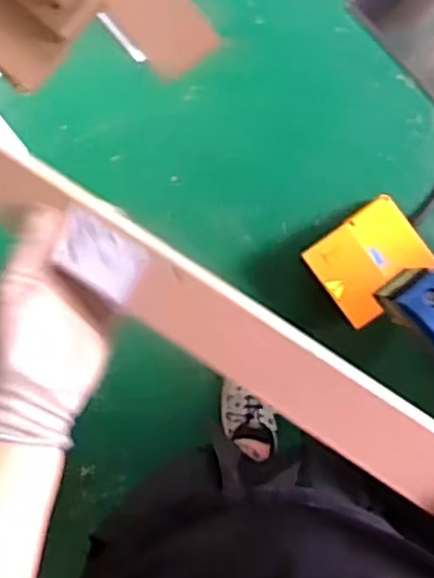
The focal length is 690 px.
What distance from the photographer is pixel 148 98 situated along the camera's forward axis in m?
1.435

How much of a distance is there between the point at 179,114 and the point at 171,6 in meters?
0.910

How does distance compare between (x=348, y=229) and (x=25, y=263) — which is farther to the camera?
(x=348, y=229)

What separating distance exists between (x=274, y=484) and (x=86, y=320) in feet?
0.893

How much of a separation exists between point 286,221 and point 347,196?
0.139 metres

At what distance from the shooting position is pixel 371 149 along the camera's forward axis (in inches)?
56.86

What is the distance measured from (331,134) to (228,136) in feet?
0.706

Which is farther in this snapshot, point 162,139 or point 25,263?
point 162,139

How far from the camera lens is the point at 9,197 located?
470 millimetres

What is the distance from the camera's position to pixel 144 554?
56.0 centimetres

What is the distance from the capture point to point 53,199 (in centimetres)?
46.2

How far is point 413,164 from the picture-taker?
4.695 ft

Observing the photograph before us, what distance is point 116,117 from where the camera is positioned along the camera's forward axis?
4.745 ft

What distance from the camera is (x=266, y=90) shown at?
143.8cm

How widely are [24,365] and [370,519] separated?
1.054ft

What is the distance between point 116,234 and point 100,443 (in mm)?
1072

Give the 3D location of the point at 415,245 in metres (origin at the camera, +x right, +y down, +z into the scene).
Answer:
(0.391, -0.089, 1.387)

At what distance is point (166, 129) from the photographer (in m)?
1.452

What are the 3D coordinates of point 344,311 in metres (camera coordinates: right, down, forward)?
(0.244, 0.039, 1.354)

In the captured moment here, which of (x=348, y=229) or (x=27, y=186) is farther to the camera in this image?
(x=348, y=229)

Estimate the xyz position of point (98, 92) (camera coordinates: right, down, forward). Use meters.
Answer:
(-0.254, -0.422, 1.432)
